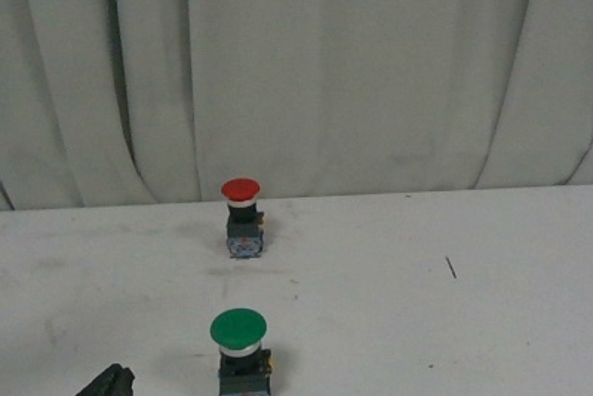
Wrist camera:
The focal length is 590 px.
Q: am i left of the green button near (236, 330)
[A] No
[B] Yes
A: A
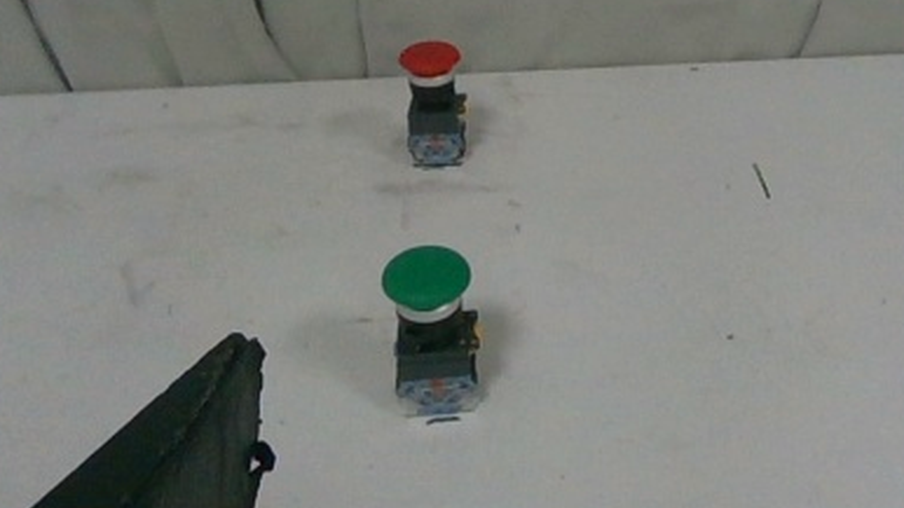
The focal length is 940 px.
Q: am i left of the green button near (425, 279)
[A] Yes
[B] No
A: B
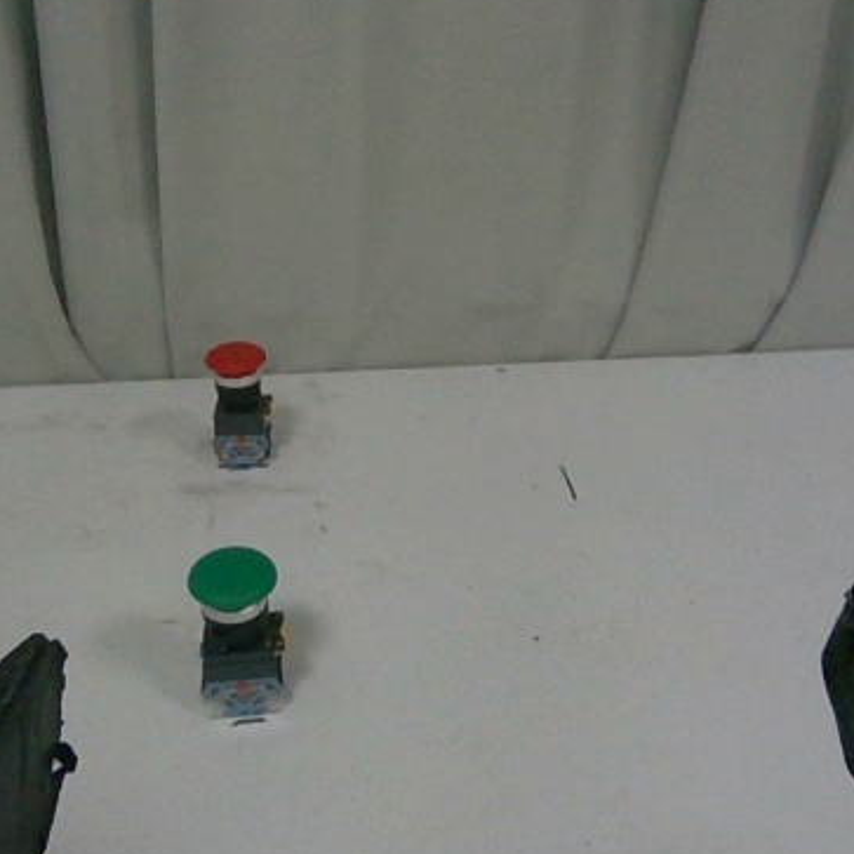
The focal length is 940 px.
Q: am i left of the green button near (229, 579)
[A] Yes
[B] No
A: B
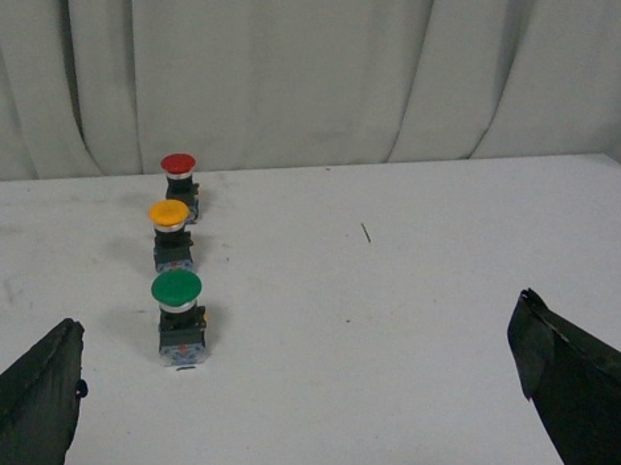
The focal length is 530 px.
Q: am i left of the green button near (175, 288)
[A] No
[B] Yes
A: A
